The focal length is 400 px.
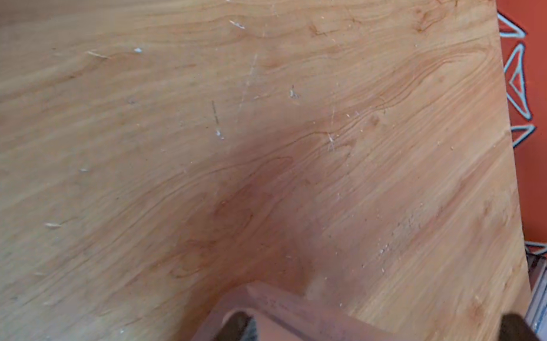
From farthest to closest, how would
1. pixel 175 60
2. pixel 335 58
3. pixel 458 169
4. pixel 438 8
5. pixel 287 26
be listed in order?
pixel 458 169, pixel 438 8, pixel 335 58, pixel 287 26, pixel 175 60

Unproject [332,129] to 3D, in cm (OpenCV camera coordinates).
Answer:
(4.1, -2.7, 26.6)

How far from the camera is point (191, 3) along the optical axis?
0.201 meters

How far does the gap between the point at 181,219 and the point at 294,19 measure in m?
0.121

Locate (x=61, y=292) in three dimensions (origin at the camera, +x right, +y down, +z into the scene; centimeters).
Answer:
(-7.6, 4.1, 18.8)

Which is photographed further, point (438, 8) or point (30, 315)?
point (438, 8)

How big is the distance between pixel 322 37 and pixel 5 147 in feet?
0.535

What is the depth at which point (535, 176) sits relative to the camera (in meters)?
0.548

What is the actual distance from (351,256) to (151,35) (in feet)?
0.609

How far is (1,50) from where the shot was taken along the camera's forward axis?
0.543 feet

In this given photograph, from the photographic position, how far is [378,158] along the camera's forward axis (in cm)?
29.8

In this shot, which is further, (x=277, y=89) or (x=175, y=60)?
(x=277, y=89)

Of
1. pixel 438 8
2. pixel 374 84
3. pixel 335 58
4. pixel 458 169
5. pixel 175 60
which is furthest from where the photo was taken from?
pixel 458 169

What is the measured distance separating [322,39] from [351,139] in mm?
69

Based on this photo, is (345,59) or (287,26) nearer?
(287,26)

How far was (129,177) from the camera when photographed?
7.71 inches

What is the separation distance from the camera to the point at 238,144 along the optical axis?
225 millimetres

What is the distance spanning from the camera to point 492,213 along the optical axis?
0.441 metres

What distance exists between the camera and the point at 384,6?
285mm

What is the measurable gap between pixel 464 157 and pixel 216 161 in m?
0.281

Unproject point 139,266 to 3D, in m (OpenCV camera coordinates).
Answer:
(-0.054, 0.037, 0.203)

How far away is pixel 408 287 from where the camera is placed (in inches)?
13.30

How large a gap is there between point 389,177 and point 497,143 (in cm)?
22.6
